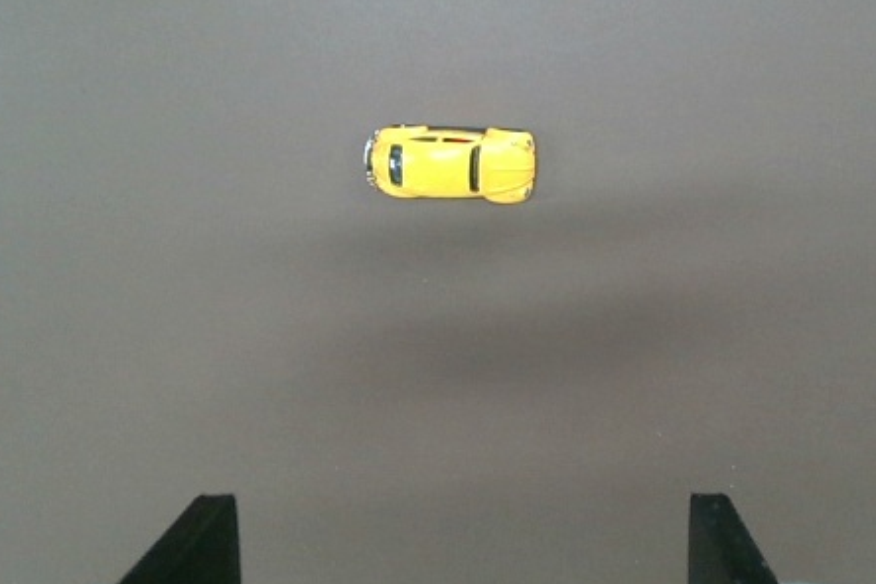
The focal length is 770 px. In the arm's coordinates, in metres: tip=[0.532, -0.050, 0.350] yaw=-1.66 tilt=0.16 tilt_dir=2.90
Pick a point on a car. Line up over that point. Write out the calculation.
Car: at (440, 162)
Spot straight below the gripper: (510, 192)
Offset right in the picture ≈ -0.042 m
Offset up in the picture ≈ 0.022 m
Picture right, in the arm's axes = (cos(yaw), sin(yaw)) = (cos(-1.66), sin(-1.66)) = (-0.089, -0.996)
Picture up, in the arm's axes = (-sin(yaw), cos(yaw)) = (0.996, -0.089)
Move = offset right * picture right + offset up * picture up = -0.042 * (-0.089, -0.996) + 0.022 * (0.996, -0.089) = (0.026, 0.040) m
Goal = tip + move = (0.532, -0.050) + (0.026, 0.040) = (0.558, -0.010) m
Distance to move = sqrt(0.026^2 + 0.040^2) = 0.048 m
Lined up before the move (within 0.02 m)? 0.048 >= 0.02, so no
